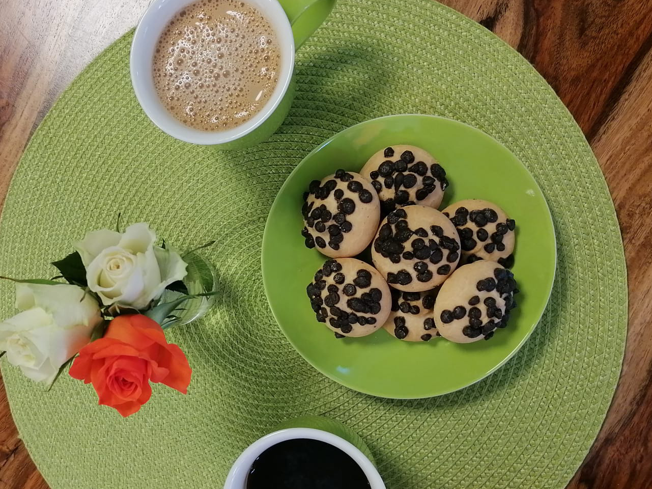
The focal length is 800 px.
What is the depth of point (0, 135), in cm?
51.2
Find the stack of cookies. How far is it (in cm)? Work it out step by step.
Position in the image: (407, 253)
Edges: (303, 200), (514, 306)
Size in the image = √((514 - 303)² + (306 - 200)²) = 236 px
True size ≈ 13.1 cm
Depth = focal length × true size / size in the image = 800 × 13.1 / 236 = 44.4 cm
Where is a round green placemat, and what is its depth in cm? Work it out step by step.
Position in the image: (243, 336)
Edges: (15, 413), (604, 189)
Size in the image = √((604 - 15)² + (413 - 189)²) = 630 px
True size ≈ 38.5 cm
Depth = focal length × true size / size in the image = 800 × 38.5 / 630 = 48.9 cm
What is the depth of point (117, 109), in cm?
49.2
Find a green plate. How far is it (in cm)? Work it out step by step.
Position in the image: (383, 349)
Edges: (307, 361), (512, 156)
Size in the image = √((512 - 307)² + (361 - 156)²) = 290 px
True size ≈ 16.5 cm
Depth = focal length × true size / size in the image = 800 × 16.5 / 290 = 45.5 cm
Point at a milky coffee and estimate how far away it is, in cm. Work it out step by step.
Position in the image: (216, 64)
Edges: (189, 125), (243, 2)
Size in the image = √((243 - 189)² + (125 - 2)²) = 134 px
True size ≈ 7.3 cm
Depth = focal length × true size / size in the image = 800 × 7.3 / 134 = 43.6 cm
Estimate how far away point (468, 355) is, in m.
0.449
